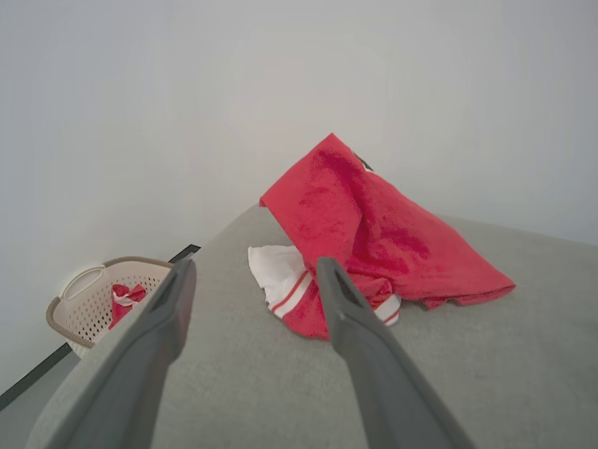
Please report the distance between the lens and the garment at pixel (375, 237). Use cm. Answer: around 29.4 centimeters
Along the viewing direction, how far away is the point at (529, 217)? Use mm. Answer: around 607 millimeters
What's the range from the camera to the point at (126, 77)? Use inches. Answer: around 24.9 inches
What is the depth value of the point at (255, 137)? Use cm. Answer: around 73.0 centimeters
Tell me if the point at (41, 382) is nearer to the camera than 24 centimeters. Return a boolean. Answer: false
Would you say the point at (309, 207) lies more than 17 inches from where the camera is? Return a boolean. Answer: false
